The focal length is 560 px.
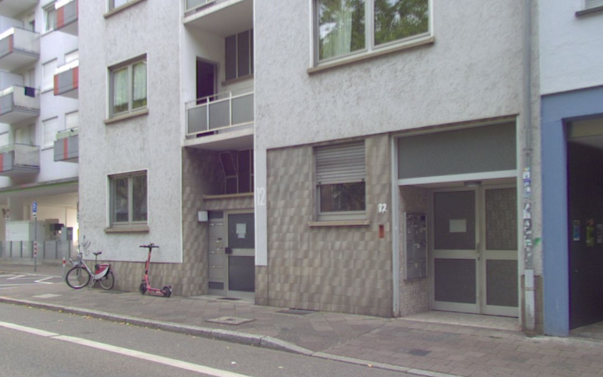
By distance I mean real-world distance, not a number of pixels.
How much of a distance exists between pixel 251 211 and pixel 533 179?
6.23m

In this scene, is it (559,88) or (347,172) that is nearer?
(559,88)

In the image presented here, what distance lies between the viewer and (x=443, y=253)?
10.4 metres

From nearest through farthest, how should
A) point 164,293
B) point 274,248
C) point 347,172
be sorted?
point 347,172
point 274,248
point 164,293

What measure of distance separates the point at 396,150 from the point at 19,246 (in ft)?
87.1

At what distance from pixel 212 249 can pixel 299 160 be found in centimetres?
371

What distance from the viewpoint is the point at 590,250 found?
899 cm

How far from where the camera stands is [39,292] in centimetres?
1494

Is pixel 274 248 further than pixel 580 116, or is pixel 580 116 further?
pixel 274 248

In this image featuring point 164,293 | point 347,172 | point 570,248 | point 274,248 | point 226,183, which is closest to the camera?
point 570,248

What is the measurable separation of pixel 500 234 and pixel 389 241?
192 centimetres

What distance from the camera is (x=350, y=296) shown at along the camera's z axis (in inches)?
393

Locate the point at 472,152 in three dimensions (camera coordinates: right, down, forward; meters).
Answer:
(2.67, -0.52, 9.10)

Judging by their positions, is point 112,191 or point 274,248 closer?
point 274,248

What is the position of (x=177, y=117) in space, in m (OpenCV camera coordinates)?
(-2.96, -1.63, 13.14)

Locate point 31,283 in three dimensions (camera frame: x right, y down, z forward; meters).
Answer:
(-9.60, 3.25, 18.92)

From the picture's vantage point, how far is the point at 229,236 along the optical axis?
42.4 feet

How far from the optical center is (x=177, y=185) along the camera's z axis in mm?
13009

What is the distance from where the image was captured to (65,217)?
137 ft

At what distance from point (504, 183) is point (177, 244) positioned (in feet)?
23.5

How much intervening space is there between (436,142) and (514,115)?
1314mm

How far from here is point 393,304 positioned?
949 centimetres

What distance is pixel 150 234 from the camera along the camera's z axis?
44.4 ft
